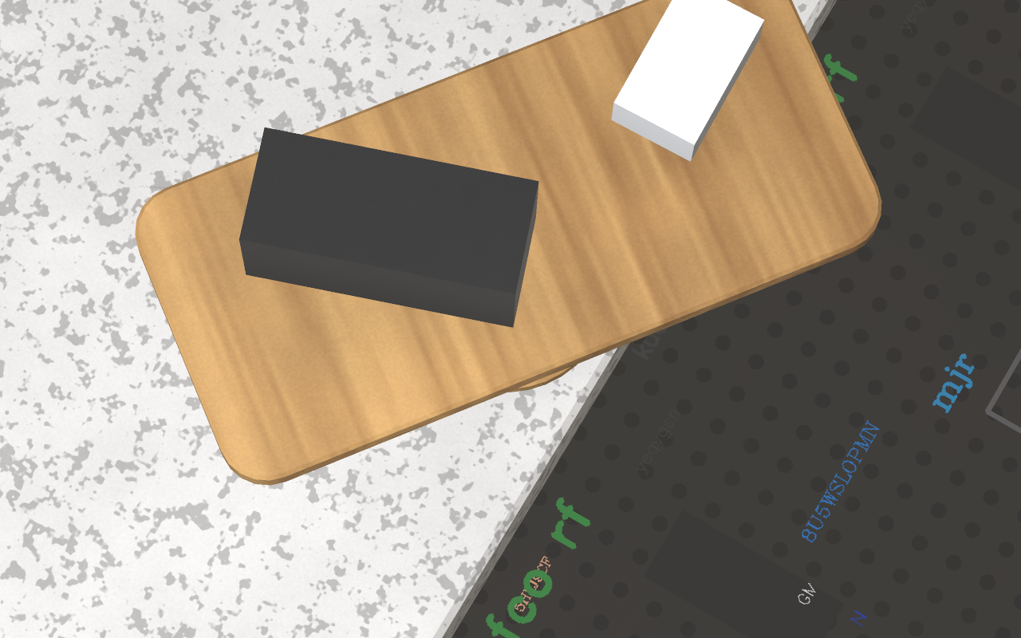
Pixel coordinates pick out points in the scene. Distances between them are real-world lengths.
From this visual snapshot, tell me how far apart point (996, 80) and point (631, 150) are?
938mm

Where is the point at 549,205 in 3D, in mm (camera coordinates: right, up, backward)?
(10, 30, -1003)

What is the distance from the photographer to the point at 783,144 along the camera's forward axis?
1.008 metres

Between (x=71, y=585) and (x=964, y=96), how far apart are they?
37.25 inches

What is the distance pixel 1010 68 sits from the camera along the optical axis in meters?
1.920

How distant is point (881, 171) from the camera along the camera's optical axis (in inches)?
75.00

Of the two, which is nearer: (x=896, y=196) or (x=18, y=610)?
(x=18, y=610)

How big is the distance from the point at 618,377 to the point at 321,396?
893 millimetres

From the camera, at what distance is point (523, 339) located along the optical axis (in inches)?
39.14

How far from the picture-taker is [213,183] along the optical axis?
100.3cm

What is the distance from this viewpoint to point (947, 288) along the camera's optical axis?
189.1 centimetres

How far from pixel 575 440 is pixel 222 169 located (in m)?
0.877

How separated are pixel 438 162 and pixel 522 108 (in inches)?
1.89

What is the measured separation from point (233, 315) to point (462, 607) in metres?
0.121

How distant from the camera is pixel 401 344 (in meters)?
0.993

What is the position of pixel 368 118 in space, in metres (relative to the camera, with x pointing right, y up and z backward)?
(-0.037, 0.053, -1.008)

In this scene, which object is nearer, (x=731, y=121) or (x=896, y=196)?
(x=731, y=121)

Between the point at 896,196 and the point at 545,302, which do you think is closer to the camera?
the point at 545,302

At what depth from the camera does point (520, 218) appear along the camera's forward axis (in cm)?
96.6

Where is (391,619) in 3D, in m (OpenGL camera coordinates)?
(-0.033, -0.083, -1.055)

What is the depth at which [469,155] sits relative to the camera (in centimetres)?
100.6
